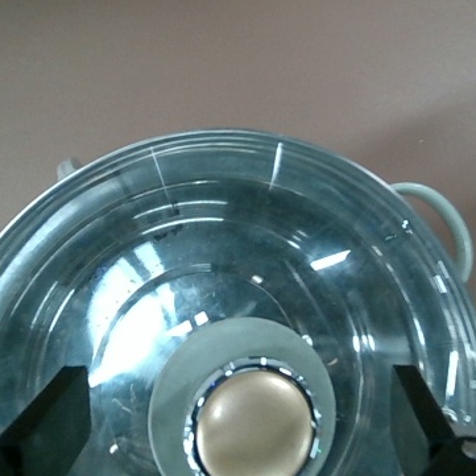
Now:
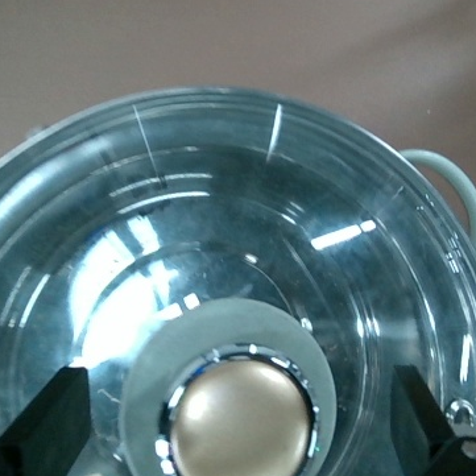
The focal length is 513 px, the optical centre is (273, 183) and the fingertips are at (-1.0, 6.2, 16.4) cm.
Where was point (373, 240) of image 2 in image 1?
[369, 265]
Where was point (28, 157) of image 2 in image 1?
[62, 192]
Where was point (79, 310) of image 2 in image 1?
[99, 326]
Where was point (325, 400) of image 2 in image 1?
[326, 407]
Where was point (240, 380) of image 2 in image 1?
[253, 387]
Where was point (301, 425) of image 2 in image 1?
[306, 427]
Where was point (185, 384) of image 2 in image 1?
[205, 392]
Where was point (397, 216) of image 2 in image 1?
[390, 243]
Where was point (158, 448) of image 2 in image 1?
[185, 447]
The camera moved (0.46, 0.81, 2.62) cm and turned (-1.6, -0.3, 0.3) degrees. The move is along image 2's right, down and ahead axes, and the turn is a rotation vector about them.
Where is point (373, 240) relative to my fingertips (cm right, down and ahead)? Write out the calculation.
In image 1: (369, 265)
Lens distortion: small
Without the rotation = (369, 265) rotated by (1.6, 0.3, -0.3) degrees = (372, 250)
Disparity in y = 250 - 240 = 10 px
Pixels from centre = 250 - 183 = 67 px
Depth = (focal length * move down - pixels from centre * move ahead) / disparity = (513 * 0.81 - 67 * 2.62) / 10 = (415.53 - 175.54) / 10 = 239.99 / 10 = 24.0 cm
Right of the camera = (x - centre x) * depth / focal length = (373 - 273) * 24.0 / 513 = 4.7 cm
Down from the camera = (y - centre y) * depth / focal length = (240 - 183) * 24.0 / 513 = 2.7 cm
Offset = (right, down, depth) - fingertips = (4.7, 2.7, 24.0) - (-1.0, 6.2, 16.4) = (5.7, -3.5, 7.6) cm
Between the fingers? no
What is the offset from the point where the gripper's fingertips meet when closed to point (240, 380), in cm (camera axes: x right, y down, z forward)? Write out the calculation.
In image 1: (253, 387)
Lens distortion: small, but the parallax is too slight for a reliable depth
Estimated depth ~ 14.8 cm
Right of the camera = (x - centre x) * depth / focal length = (240 - 273) * 14.8 / 513 = -1.0 cm
Down from the camera = (y - centre y) * depth / focal length = (380 - 183) * 14.8 / 513 = 5.7 cm
Offset = (right, down, depth) - fingertips = (-1.0, 5.7, 14.8) - (-1.0, 6.2, 16.4) = (0.0, -0.5, -1.6) cm
Between the fingers? yes
